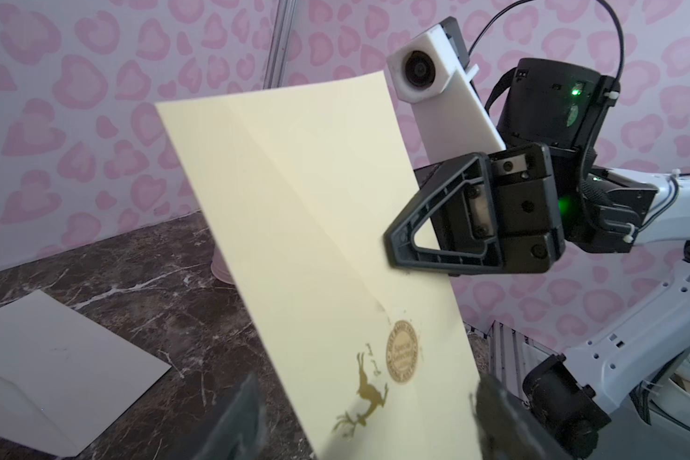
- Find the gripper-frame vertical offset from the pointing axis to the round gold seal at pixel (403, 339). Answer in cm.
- 2.5 centimetres down
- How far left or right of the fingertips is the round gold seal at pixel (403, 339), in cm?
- 1.7 centimetres to the right
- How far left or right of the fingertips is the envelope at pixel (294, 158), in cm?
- 2.5 centimetres to the left
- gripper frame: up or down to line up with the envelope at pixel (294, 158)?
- Up
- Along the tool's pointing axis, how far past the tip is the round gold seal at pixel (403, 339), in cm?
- About 4.1 centimetres
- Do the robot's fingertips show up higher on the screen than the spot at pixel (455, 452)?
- Yes
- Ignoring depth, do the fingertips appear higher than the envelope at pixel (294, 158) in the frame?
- No
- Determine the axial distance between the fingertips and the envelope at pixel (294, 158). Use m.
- About 0.043 metres
